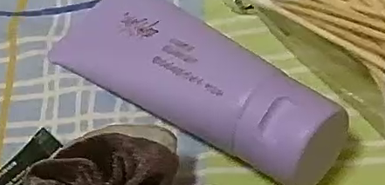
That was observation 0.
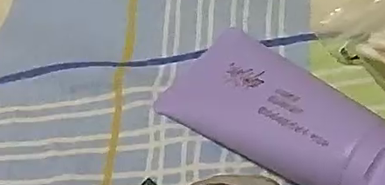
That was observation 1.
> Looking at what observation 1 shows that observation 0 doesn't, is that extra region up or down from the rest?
up
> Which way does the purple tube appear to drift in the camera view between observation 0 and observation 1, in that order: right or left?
right
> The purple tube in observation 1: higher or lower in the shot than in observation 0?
lower
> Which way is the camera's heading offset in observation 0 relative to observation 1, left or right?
right
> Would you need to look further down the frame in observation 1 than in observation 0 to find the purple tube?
yes
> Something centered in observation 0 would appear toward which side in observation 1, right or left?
right
